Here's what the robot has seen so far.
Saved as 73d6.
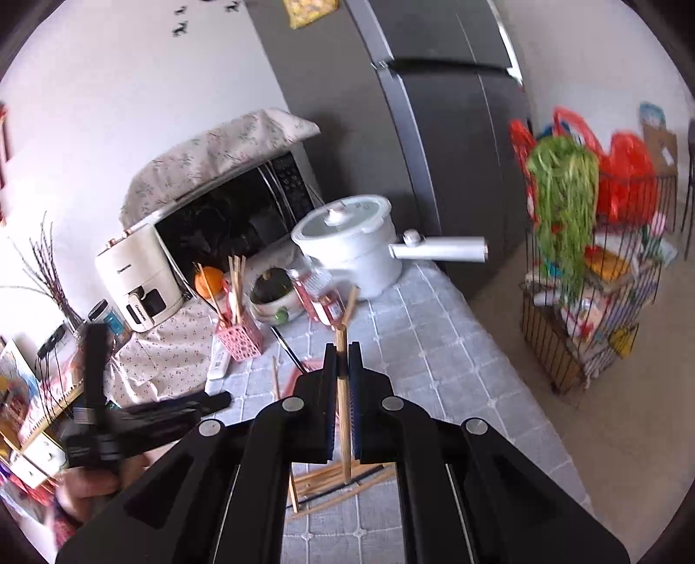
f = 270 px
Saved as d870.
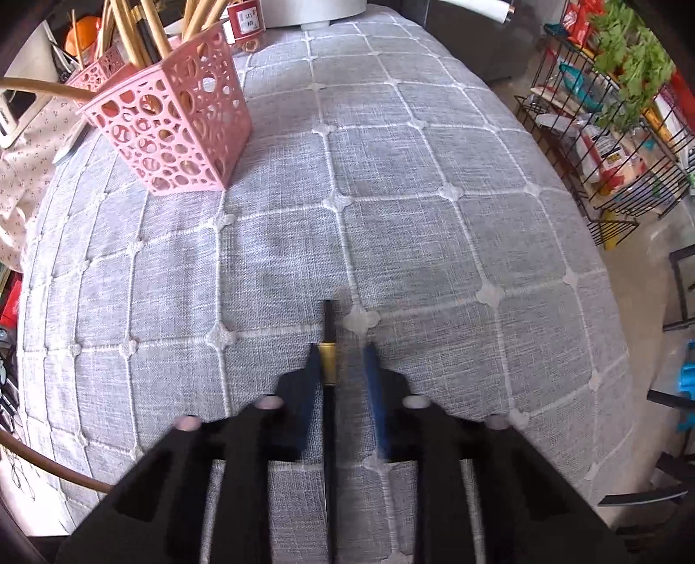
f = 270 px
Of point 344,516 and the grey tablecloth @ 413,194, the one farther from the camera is the grey tablecloth @ 413,194.
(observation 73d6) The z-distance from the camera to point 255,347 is 0.56 m.
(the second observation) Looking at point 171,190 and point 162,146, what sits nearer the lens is point 162,146.
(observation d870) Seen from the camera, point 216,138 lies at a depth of 0.13 m.
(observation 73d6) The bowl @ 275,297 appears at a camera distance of 0.61 m.
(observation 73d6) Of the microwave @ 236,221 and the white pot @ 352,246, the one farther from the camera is the microwave.
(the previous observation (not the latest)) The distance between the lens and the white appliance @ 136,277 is 0.61 m.
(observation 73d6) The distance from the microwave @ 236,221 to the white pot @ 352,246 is 0.37 m.
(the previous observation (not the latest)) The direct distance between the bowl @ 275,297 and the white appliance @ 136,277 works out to 0.45 m.
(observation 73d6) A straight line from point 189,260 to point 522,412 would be 0.81 m long.
